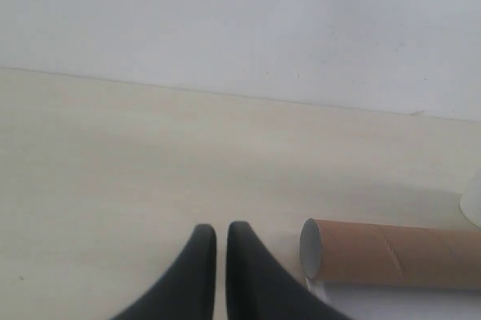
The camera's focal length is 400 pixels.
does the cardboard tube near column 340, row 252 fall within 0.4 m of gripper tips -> Yes.
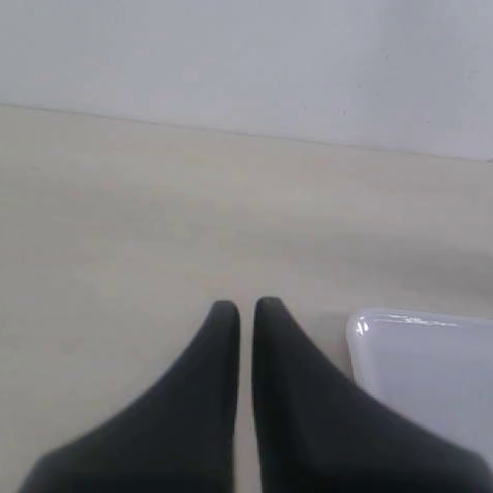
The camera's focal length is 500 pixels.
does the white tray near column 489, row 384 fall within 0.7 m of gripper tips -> Yes.
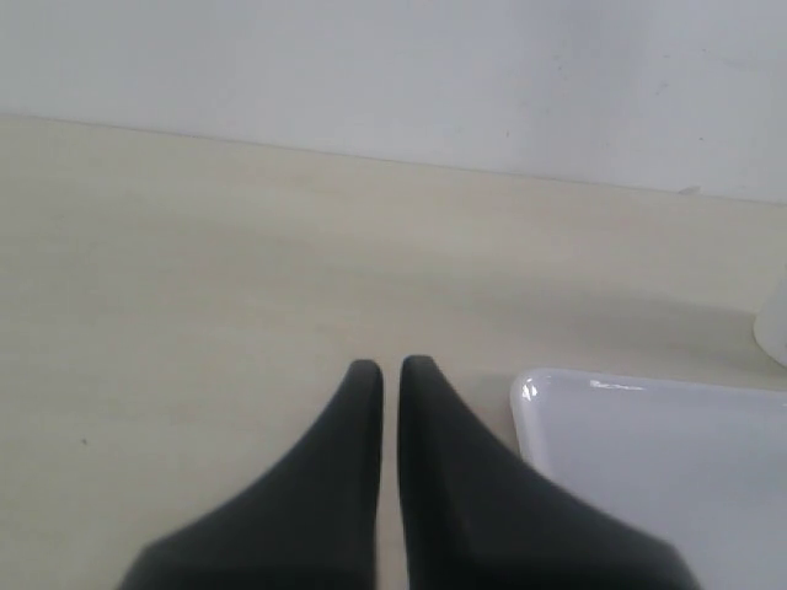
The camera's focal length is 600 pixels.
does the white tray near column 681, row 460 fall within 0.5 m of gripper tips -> Yes.
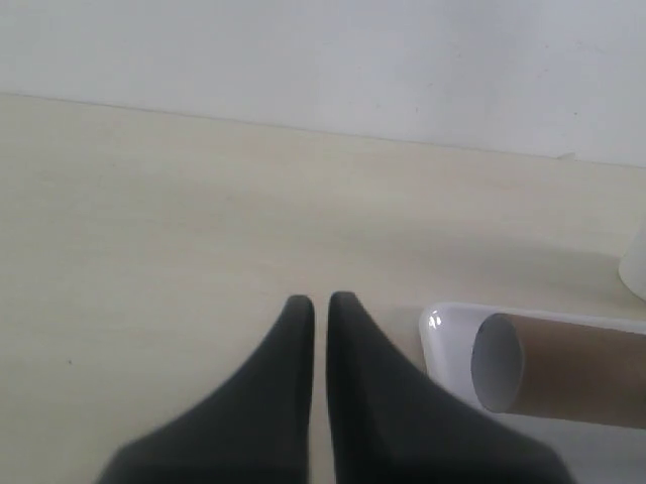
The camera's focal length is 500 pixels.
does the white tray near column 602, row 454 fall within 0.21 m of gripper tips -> No.
